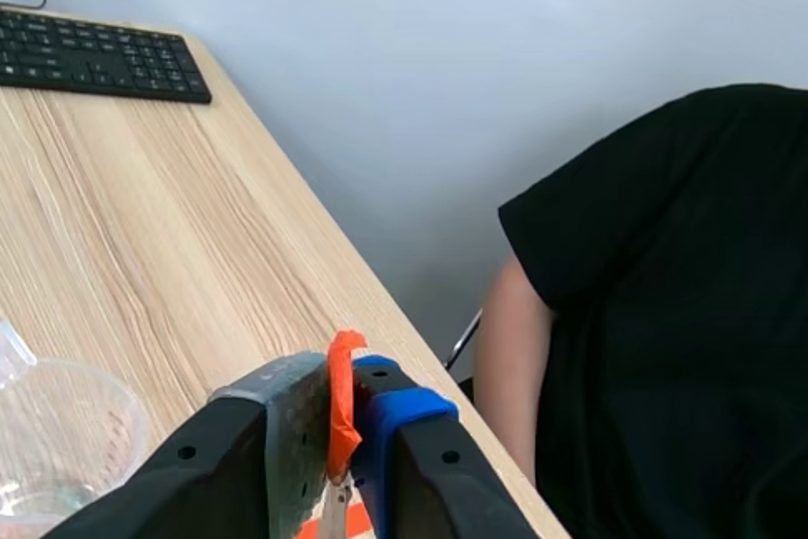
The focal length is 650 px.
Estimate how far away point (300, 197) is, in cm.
66.1
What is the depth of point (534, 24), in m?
0.75
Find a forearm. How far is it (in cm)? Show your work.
Location: (517, 320)
Edge pixels: (476, 364), (542, 372)
Span in pixels = √((542 − 476)² + (372 − 364)²) = 66 px
True span ≈ 7.3 cm
Distance = focal length × true span ÷ span in pixels = 650 × 7.3 ÷ 66 = 71.9 cm
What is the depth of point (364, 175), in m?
0.90
